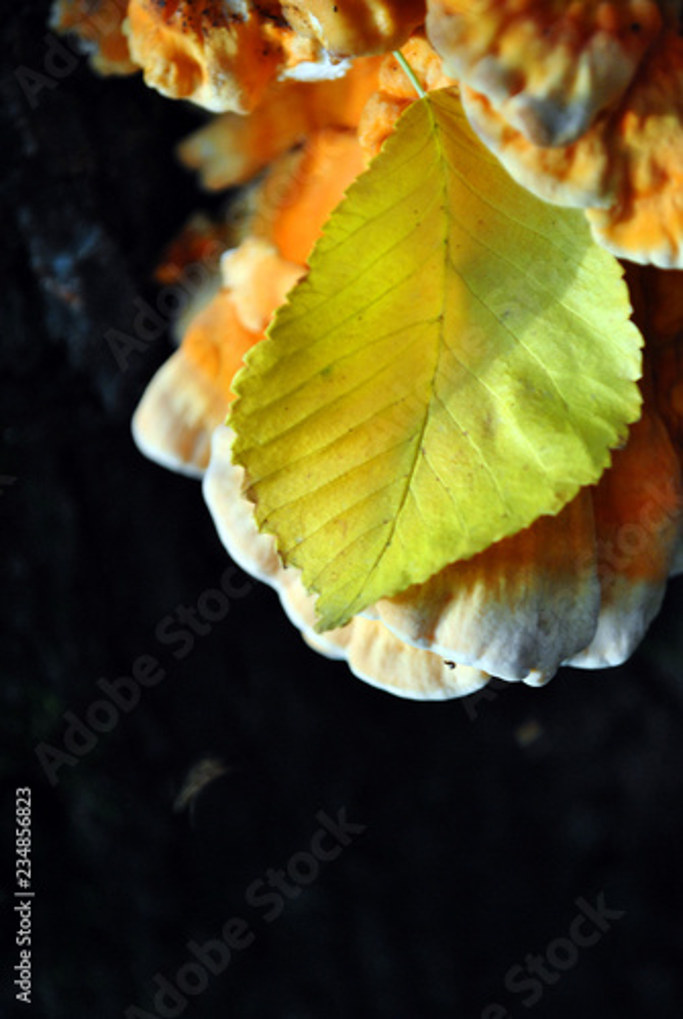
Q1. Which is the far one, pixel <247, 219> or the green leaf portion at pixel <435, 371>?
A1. pixel <247, 219>

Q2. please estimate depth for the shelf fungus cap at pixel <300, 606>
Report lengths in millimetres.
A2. 210 millimetres

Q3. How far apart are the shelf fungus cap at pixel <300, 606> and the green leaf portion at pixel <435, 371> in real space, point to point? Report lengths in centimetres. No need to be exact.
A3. 5 centimetres

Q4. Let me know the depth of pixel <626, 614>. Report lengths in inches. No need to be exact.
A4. 8 inches

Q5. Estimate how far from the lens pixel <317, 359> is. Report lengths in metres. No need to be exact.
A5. 0.18 metres

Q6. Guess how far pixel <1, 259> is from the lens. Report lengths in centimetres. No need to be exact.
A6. 23 centimetres

